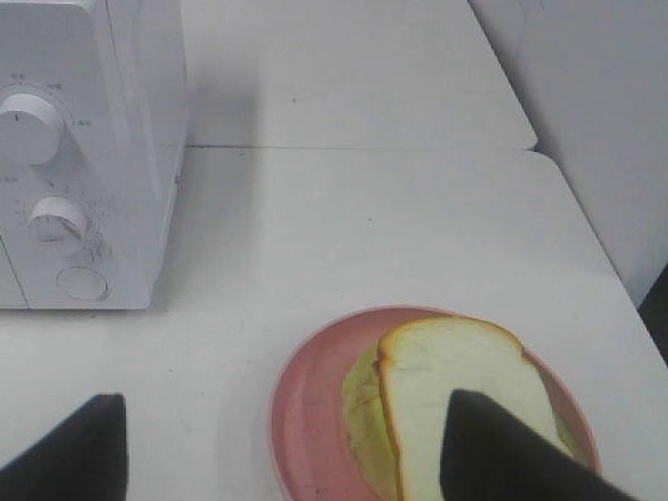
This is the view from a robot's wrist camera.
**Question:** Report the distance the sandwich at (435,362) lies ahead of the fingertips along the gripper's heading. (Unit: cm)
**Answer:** about 26.0 centimetres

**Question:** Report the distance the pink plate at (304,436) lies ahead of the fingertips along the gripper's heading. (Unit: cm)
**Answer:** about 25.8 centimetres

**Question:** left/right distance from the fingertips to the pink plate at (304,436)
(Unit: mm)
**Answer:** right 19 millimetres

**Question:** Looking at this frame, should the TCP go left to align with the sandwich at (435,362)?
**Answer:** no

